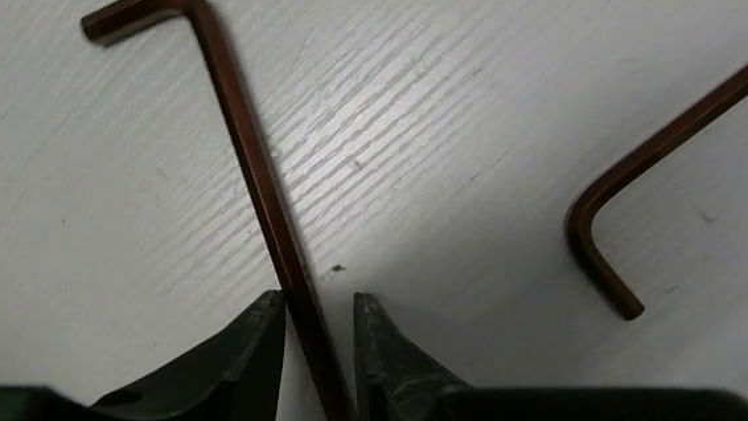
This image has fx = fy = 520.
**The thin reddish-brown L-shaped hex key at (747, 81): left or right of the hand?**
right

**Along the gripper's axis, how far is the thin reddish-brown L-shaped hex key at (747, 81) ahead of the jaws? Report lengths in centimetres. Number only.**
3.0

